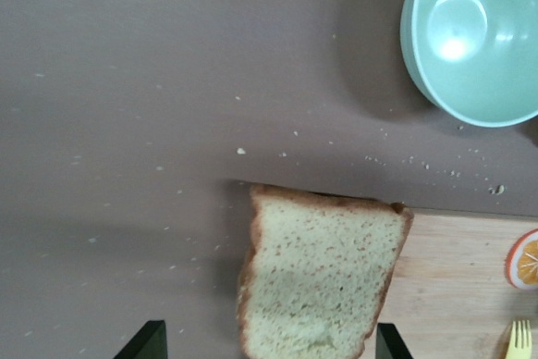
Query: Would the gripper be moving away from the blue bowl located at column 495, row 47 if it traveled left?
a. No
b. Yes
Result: b. Yes
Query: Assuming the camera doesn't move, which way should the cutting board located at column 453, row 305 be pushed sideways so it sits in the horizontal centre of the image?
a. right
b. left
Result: b. left
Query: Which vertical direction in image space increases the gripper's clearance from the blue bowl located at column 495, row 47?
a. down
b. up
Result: a. down
